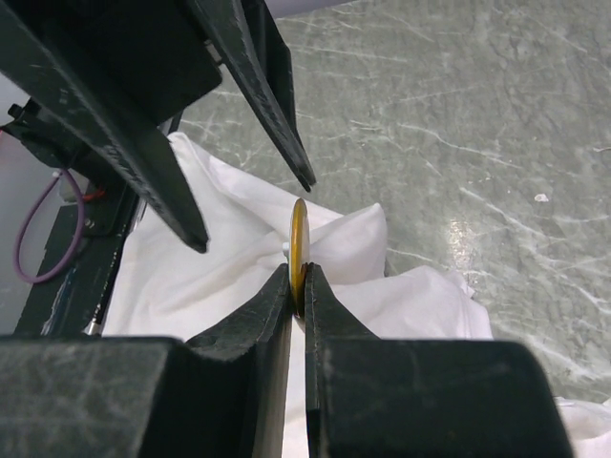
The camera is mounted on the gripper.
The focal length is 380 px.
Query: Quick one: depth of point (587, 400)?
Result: Looking through the camera, point (587, 400) is about 26 centimetres away.
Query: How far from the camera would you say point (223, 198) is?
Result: Relative to the camera, point (223, 198) sits at a depth of 44 centimetres.
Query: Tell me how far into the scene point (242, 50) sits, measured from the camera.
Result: In this image, the depth of point (242, 50) is roughly 12 centimetres.
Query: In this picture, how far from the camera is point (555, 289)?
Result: Point (555, 289) is at a depth of 30 centimetres.
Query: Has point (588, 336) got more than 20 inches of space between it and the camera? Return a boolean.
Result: False
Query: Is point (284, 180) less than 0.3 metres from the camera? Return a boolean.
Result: False
